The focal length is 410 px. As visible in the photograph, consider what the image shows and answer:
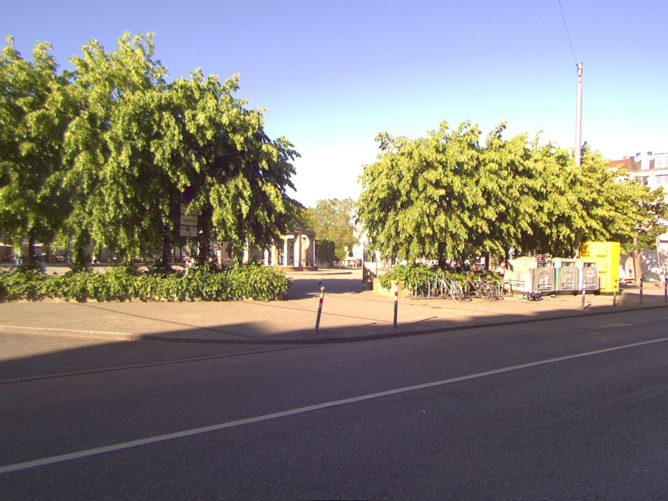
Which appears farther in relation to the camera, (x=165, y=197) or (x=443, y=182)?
(x=443, y=182)

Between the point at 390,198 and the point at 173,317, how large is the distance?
10.1 m

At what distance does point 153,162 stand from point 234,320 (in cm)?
597

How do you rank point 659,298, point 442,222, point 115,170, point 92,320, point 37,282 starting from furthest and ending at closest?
point 659,298 → point 442,222 → point 37,282 → point 115,170 → point 92,320

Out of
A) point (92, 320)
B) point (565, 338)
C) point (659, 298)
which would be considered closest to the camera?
point (565, 338)

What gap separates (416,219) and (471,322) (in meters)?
6.32

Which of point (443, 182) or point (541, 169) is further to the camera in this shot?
point (541, 169)

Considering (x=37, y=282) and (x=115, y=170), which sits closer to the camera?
(x=115, y=170)

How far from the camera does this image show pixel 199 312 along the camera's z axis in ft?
35.1

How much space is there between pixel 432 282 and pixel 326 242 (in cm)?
5776

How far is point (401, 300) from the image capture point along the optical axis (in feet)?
46.3

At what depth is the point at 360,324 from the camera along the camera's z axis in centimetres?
989

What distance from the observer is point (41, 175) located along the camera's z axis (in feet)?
39.5

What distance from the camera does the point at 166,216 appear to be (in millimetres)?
13213

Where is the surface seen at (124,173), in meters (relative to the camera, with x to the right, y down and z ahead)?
(-6.11, -2.17, 12.13)

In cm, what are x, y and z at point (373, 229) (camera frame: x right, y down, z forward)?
(180, -90, 1864)

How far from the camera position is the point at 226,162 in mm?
13404

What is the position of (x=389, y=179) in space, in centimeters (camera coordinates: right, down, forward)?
(215, -263, 1590)

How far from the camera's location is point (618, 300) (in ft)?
50.8

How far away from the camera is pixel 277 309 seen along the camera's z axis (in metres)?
11.5

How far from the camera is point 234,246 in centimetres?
1431

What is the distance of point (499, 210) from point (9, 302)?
17.5 m

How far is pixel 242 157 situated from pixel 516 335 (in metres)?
9.75
